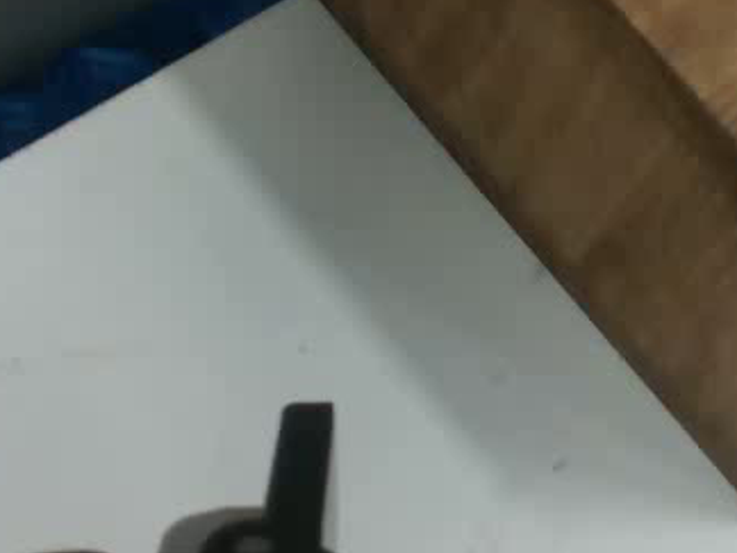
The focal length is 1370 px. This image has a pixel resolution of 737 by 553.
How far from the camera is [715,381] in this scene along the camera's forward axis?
0.43 m

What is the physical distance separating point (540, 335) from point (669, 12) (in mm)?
153

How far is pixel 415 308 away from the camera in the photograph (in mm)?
477

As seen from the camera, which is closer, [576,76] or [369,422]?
[576,76]

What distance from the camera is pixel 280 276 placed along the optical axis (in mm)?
473

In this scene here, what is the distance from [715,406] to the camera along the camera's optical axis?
1.462 feet

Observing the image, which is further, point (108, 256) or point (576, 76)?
point (108, 256)

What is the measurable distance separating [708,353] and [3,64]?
424 millimetres

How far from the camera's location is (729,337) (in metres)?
0.41

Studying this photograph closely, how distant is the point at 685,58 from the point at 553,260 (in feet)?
0.44

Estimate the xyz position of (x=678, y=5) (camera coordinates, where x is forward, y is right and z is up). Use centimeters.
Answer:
(36.0, 8.2, 7.2)

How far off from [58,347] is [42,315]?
0.01m

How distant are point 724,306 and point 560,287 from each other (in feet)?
0.30

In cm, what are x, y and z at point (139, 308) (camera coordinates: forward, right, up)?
(46.3, -7.6, -1.0)

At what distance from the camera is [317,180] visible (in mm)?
487

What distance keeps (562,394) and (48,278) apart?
0.584 feet

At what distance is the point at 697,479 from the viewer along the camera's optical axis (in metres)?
0.47

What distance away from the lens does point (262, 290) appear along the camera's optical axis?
47.1 cm

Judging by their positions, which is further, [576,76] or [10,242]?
[10,242]

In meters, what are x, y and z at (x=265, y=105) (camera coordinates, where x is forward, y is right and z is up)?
(0.494, -0.037, 0.062)

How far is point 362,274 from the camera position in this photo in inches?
18.82
